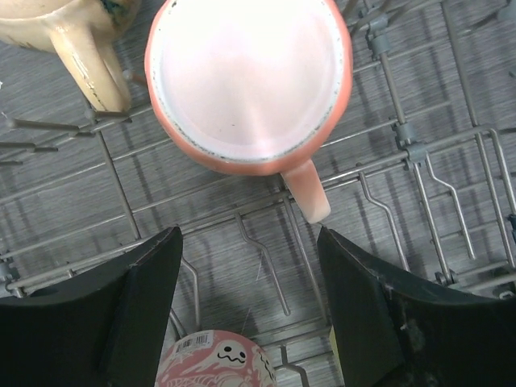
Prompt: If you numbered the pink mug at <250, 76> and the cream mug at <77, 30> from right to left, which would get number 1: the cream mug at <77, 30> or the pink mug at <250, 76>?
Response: The pink mug

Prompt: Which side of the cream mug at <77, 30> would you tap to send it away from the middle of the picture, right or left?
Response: Right

